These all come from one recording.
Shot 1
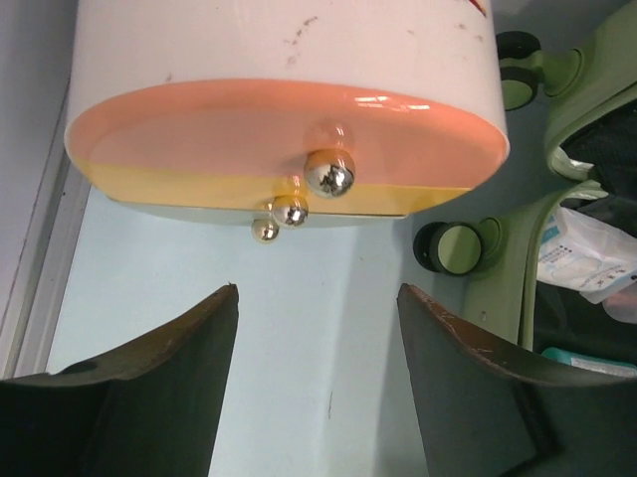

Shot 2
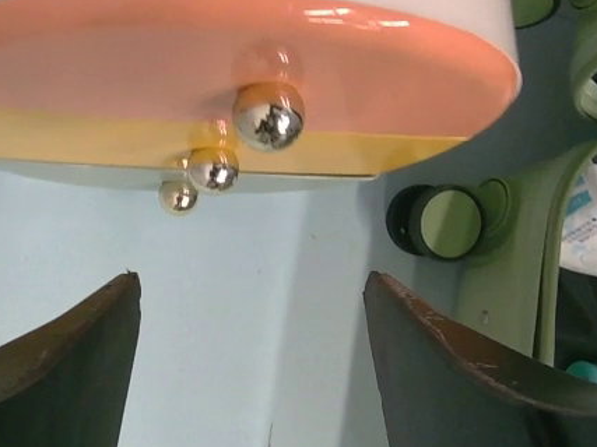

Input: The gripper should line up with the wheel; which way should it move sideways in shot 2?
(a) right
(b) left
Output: a
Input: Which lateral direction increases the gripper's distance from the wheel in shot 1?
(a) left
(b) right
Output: a
